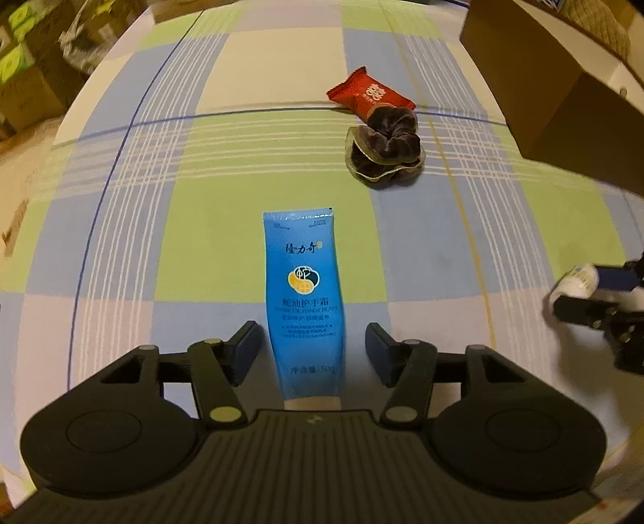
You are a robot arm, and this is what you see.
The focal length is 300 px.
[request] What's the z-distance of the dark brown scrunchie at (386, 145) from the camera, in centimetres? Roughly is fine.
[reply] 18
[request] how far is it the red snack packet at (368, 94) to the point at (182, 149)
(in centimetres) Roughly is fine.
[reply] 16
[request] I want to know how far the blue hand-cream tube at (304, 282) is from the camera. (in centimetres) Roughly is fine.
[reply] 15
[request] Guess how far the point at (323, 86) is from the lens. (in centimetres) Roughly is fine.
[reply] 25
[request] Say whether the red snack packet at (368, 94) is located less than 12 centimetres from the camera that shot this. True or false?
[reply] false
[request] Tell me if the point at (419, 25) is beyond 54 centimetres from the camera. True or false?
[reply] false
